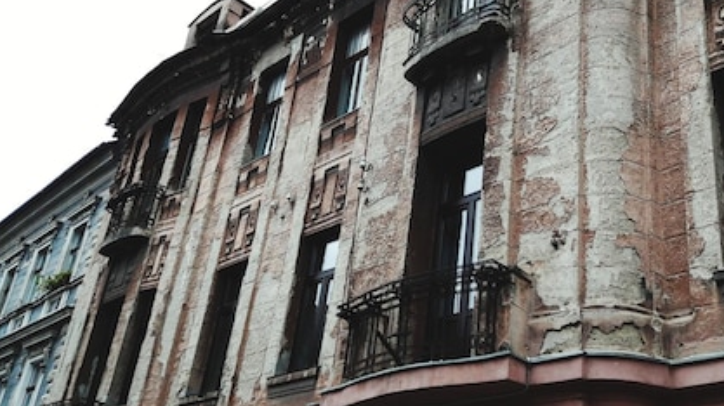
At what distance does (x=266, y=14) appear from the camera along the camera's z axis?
16010 mm

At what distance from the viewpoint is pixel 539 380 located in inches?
284

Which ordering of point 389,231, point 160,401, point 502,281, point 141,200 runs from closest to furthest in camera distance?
point 502,281, point 389,231, point 160,401, point 141,200

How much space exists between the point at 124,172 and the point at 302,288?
9.04m

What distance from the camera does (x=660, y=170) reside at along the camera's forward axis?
7.97m

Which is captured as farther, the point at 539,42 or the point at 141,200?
the point at 141,200

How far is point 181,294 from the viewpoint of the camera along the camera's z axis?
14.4 meters

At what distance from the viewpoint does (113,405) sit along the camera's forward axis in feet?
47.9

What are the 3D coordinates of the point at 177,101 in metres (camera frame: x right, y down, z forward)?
(-4.02, -2.24, 18.44)

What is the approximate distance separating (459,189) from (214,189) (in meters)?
6.48

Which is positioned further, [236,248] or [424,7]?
[236,248]

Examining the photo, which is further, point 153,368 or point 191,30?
point 191,30

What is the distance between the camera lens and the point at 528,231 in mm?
8264

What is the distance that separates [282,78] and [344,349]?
7.33m

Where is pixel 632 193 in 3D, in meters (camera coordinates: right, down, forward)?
(2.61, -0.09, 7.79)

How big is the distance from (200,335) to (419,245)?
5182 mm

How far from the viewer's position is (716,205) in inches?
288

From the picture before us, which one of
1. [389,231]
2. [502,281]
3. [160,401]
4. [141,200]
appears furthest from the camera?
[141,200]

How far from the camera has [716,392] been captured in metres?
6.65

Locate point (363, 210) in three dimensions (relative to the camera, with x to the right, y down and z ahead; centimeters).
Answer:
(3, 10, 1080)

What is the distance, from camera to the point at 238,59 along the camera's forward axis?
55.1 feet

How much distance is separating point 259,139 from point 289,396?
5.87 metres

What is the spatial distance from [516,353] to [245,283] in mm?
6247
